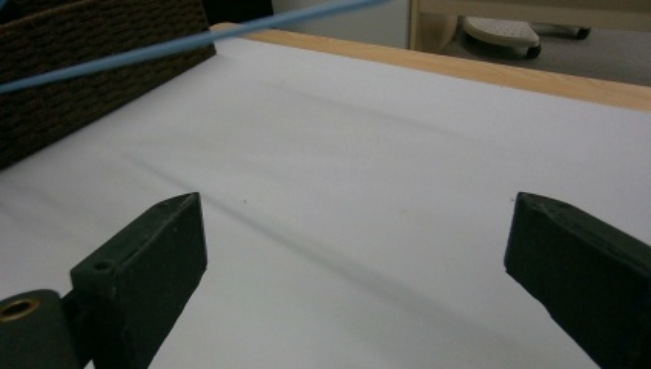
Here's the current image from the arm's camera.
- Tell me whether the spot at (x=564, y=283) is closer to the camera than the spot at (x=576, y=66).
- yes
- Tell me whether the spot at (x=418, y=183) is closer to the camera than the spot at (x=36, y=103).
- yes
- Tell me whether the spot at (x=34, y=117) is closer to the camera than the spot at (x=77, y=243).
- no
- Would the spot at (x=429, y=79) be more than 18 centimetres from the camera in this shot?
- yes
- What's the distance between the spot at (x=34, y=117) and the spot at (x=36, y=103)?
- About 1.6 centimetres, straight-line.
